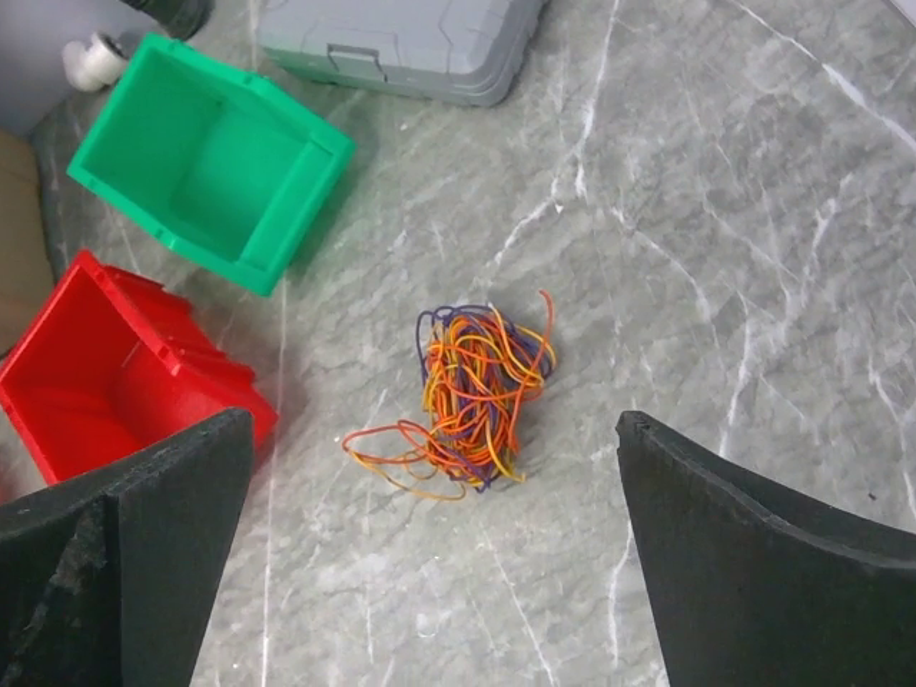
Query: For the grey case @ [428, 49] and the red bin @ [116, 375], which is closer to the gripper's fingertips?
Result: The grey case.
Query: Right or left: which way would the green bin @ [209, 156] need to move to be horizontally centred in the frame?
Result: Right.
Query: Looking at the picture, is the red bin @ [116, 375] down or up from the green bin @ [209, 156]? Just say which.
Result: Down.
Query: Would a 900 mm advance along the gripper axis move the fingertips beyond the level of the green bin @ [209, 156]? Yes or no?
Result: Yes.
